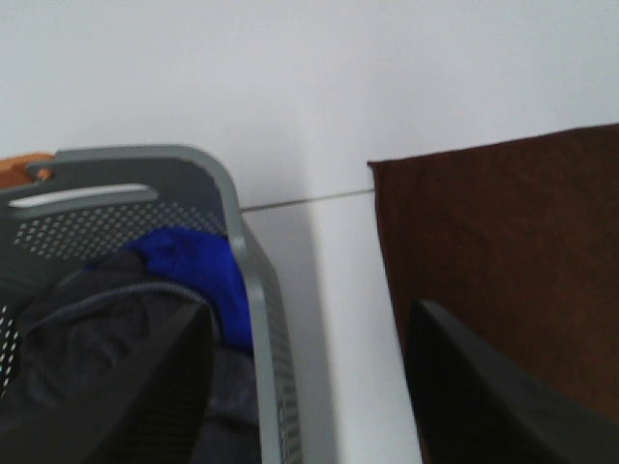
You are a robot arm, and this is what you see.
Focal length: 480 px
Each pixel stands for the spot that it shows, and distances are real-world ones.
distance from the spot at pixel (568, 122) to the spot at pixel (370, 147) is roughly 8 inches
From the spot at pixel (596, 244) to the spot at pixel (424, 323) it is 16 inches.
Between the spot at pixel (424, 323) and the spot at pixel (511, 423), the lens is nearest to the spot at pixel (511, 423).
A string stretched from the spot at pixel (336, 346) to the spot at pixel (128, 20) would measure 19 inches.
The distance from the camera to the spot at pixel (568, 122) comes out to 19 inches.
